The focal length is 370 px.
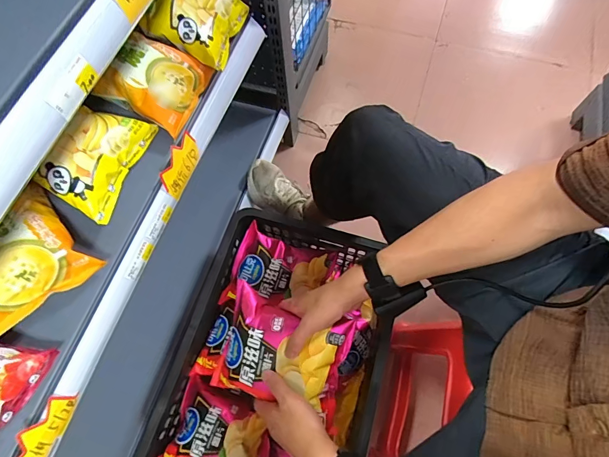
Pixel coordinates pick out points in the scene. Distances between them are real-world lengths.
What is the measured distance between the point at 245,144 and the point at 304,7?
13.57 inches

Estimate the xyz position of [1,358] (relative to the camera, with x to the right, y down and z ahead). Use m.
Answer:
(-0.344, 0.148, 0.422)

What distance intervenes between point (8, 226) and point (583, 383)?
2.008 feet

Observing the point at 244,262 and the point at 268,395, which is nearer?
the point at 268,395

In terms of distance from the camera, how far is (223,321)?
66.9 centimetres

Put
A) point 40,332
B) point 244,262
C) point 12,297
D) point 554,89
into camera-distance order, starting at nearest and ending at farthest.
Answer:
point 12,297 → point 40,332 → point 244,262 → point 554,89

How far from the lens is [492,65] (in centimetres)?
116.1

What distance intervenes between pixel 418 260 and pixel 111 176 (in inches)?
16.52

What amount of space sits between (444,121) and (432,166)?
749mm

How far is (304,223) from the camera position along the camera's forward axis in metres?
0.713

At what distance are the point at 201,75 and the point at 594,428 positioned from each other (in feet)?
2.098

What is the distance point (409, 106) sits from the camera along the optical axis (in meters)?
1.428

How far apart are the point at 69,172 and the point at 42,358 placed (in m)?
0.230

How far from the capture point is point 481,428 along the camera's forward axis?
0.399 meters

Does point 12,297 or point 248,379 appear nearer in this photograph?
point 12,297

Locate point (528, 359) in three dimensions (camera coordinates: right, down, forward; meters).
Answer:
(0.224, 0.131, 0.370)

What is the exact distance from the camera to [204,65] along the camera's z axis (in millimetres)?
599

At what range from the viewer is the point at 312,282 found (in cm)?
67.2

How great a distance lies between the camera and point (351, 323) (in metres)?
0.483

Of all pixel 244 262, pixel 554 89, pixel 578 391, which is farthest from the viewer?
pixel 554 89

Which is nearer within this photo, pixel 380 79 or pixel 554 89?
pixel 554 89

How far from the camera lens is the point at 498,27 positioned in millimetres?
1258

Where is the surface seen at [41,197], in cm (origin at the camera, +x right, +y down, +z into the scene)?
(-35.6, -4.2, 50.3)
